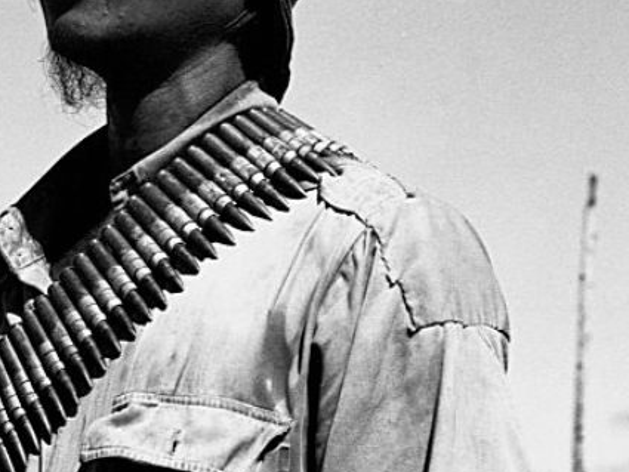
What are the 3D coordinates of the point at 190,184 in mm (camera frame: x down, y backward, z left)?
(-100, -3150, 240)

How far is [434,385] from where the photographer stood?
2722 mm

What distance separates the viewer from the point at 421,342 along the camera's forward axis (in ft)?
8.97

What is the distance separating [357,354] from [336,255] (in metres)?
0.20

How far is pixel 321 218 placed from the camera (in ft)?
9.64

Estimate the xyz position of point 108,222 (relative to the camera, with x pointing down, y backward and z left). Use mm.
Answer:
(-26, -3254, 412)

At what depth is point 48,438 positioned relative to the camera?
3.03 meters

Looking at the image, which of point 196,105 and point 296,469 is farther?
point 196,105

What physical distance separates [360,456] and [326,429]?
83mm

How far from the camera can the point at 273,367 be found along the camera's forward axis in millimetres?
2782

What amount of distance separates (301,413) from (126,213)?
660mm

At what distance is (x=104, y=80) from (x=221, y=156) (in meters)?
0.61

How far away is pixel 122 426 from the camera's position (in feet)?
9.07

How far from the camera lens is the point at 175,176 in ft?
10.5

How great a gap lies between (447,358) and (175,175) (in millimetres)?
758

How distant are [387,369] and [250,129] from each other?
2.21ft

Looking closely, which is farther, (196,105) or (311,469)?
(196,105)

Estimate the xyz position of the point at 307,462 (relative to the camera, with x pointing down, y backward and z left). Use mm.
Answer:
(381, -2772, 13)

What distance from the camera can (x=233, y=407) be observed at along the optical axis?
8.97 feet

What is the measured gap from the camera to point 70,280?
3217 millimetres
